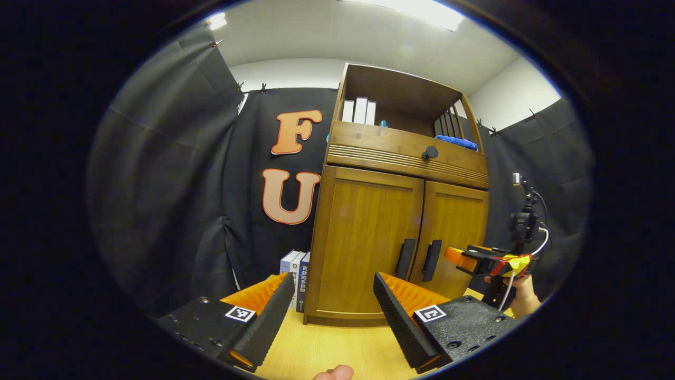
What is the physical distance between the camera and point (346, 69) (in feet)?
1.712

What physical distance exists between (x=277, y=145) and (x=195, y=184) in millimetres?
504

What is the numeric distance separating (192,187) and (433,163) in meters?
0.974

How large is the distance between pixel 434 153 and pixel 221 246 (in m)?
1.040

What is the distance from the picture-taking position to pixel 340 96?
1.571 ft

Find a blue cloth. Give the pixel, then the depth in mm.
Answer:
[456, 141], 450 mm

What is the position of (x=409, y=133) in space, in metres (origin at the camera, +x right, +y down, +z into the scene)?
(0.219, -0.199, 0.437)

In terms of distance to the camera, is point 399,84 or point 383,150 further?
point 399,84

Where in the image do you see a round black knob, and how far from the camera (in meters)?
(430, 153), 0.386 meters

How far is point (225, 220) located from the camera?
2.522 ft

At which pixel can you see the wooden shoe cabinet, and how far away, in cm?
[369,232], 40.7 cm

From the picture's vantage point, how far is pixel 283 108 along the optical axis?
2.890 ft

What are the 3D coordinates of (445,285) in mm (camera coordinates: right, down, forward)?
(356, 339, 379)

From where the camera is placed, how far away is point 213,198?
0.715m

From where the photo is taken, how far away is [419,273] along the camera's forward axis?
0.392 m

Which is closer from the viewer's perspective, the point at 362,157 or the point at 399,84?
the point at 362,157

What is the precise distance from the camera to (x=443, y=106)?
640 mm

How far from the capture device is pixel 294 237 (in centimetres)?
82.8

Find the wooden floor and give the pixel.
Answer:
[327, 348]

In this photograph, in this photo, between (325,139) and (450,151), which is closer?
(450,151)

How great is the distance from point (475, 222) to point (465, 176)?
0.171m
